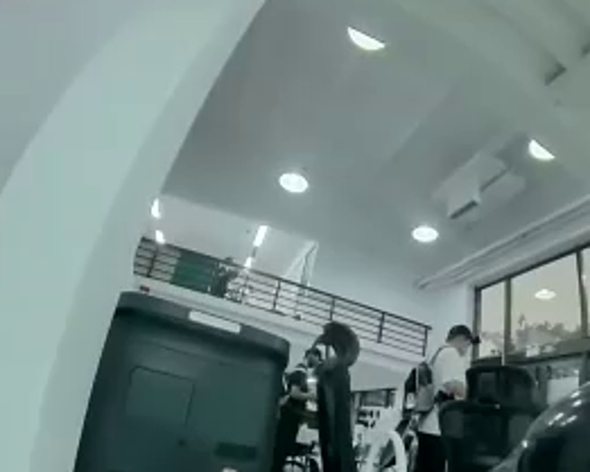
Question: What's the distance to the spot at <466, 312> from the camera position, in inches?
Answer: about 264.1 in

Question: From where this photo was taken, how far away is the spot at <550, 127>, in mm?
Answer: about 1562 mm

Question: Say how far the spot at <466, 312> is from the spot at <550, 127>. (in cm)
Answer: about 608.9 cm

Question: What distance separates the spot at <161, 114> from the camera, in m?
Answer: about 0.695 m

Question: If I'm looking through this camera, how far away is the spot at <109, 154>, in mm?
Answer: about 620 mm

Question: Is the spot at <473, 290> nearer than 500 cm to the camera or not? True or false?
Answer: false

